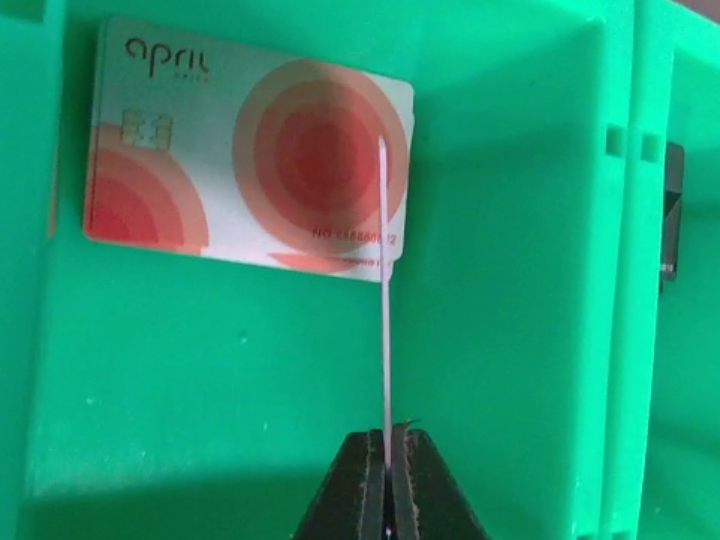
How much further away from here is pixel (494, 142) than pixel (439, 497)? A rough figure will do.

8 cm

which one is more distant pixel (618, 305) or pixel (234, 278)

pixel (234, 278)

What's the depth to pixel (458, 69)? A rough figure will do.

15 cm

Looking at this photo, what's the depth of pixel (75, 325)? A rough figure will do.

15 cm

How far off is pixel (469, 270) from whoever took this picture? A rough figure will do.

16 cm

